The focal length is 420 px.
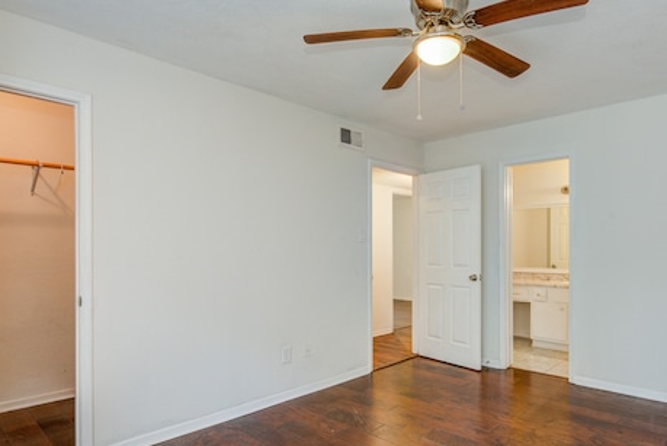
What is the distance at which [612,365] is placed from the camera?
3.34 meters

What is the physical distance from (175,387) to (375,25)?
256 cm

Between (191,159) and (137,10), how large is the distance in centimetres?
93

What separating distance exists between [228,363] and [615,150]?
357 cm

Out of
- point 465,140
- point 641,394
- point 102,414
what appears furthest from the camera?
point 465,140

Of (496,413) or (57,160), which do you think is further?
(57,160)

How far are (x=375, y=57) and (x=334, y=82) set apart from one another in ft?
1.63

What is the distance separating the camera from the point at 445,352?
4.36 meters

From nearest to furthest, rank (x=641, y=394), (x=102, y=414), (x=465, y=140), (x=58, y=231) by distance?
1. (x=102, y=414)
2. (x=641, y=394)
3. (x=58, y=231)
4. (x=465, y=140)

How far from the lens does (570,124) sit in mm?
3684

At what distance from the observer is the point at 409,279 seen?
8858 millimetres

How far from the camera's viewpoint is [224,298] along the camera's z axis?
10.2 feet

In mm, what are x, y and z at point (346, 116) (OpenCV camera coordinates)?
(142, -959, 3956)

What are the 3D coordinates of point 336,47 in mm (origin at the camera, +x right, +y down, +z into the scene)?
(34, -1042, 2621)

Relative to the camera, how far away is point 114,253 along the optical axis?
268 cm

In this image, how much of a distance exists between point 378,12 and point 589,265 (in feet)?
9.22

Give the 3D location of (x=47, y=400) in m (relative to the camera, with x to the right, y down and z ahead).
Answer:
(-2.27, 1.44, 3.56)

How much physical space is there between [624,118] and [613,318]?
170 cm

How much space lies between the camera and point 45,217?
12.1ft

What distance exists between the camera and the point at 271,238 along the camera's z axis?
3.42 m

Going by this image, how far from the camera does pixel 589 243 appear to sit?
3.54 meters

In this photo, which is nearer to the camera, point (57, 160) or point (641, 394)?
point (641, 394)

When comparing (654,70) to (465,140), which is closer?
(654,70)
